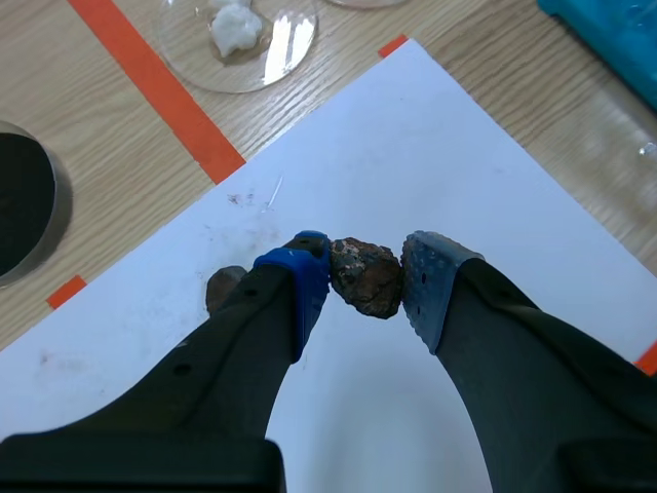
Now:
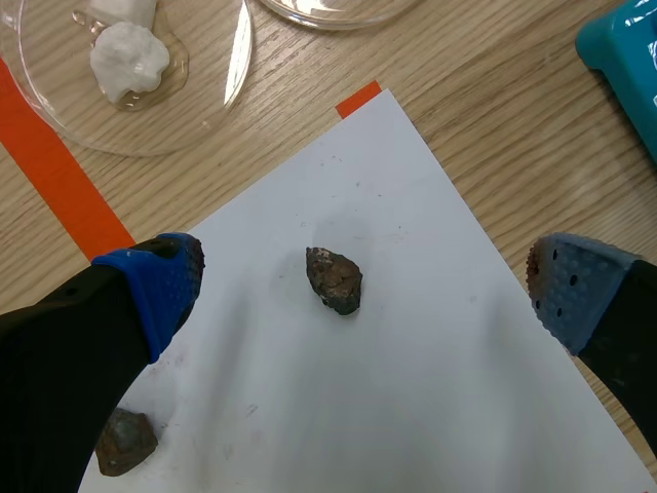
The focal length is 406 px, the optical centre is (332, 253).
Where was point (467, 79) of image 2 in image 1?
[466, 28]
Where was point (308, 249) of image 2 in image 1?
moved
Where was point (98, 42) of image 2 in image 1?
[218, 15]
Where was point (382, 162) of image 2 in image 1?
[414, 84]
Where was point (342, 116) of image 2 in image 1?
[382, 57]
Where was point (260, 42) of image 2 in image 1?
[321, 17]
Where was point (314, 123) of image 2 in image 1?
[363, 63]
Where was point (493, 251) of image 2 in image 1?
[505, 136]
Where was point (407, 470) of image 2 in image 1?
hidden
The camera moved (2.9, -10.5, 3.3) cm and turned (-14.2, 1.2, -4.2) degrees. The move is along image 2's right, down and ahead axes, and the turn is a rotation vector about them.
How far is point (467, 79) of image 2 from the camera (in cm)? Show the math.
Same point in image 1: (466, 28)
Lens distortion: small
With the camera's turn undone = (466, 28) rotated by (14.2, -1.2, 4.2) degrees = (505, -112)
Shift in y = -112 - 79 = -191 px
Pixels from centre = -112 - 253 = -365 px
Depth = (focal length × move down - pixels from centre × move ahead) / shift = (406 × (-10.5) - (-365) × 3.3) / (-191) = (-4263 - (-1204.5)) / (-191) = -3058.5 / (-191) = 16.0 cm
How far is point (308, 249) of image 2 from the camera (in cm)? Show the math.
Same point in image 1: it moved, so can't triangulate
Estimated depth ≈ 15.6 cm
